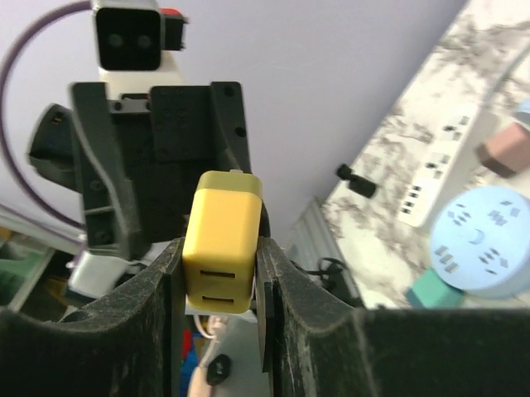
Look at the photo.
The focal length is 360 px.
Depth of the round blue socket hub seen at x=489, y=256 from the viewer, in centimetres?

About 32.8 cm

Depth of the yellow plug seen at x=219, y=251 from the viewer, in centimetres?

About 12.3 cm

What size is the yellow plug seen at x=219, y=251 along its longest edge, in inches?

About 2.1 in

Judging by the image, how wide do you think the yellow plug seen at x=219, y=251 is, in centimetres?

About 2.5 cm

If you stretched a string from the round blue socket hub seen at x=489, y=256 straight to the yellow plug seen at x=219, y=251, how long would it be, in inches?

About 12.4 in

